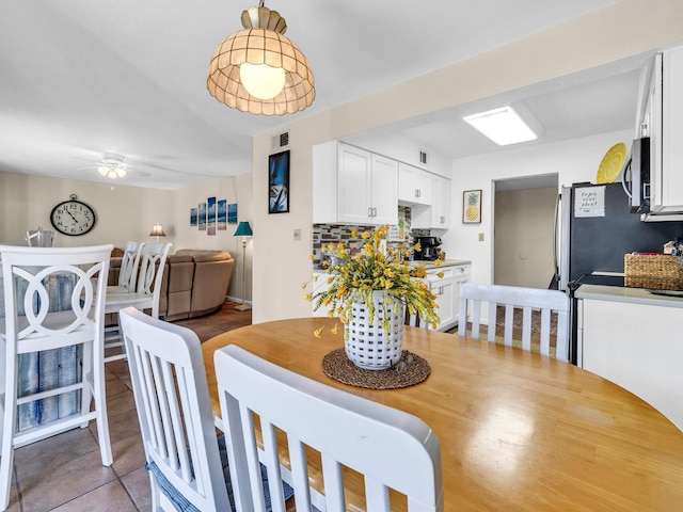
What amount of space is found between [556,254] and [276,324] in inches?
104

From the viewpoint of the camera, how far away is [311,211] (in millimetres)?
3092

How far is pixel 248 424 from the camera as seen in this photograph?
0.51m

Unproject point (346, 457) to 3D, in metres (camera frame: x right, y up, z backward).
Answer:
(0.01, -0.22, -0.36)

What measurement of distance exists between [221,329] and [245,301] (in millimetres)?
1559

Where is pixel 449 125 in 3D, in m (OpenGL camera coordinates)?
(1.11, 1.34, -3.36)

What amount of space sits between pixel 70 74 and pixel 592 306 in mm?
3742

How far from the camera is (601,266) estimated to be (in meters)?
2.38

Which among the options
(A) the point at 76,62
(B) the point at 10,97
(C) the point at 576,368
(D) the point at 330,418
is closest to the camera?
(D) the point at 330,418

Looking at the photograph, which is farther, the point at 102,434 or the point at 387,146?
the point at 387,146

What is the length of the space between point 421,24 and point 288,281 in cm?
235

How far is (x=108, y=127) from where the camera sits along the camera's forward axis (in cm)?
350

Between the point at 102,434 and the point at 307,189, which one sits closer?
the point at 102,434

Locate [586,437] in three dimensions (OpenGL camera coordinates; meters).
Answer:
(0.52, -0.39, -0.70)

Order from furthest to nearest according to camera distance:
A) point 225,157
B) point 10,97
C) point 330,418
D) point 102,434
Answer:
1. point 225,157
2. point 10,97
3. point 102,434
4. point 330,418

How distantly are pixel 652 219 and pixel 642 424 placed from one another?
6.37ft

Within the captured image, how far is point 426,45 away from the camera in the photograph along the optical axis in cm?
200

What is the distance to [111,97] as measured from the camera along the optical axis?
2777mm

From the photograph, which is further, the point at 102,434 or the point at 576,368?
the point at 102,434

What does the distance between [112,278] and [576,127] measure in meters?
5.36

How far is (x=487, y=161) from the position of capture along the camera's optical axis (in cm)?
434

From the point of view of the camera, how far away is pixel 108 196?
6.72 metres

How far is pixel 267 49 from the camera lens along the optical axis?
115 centimetres
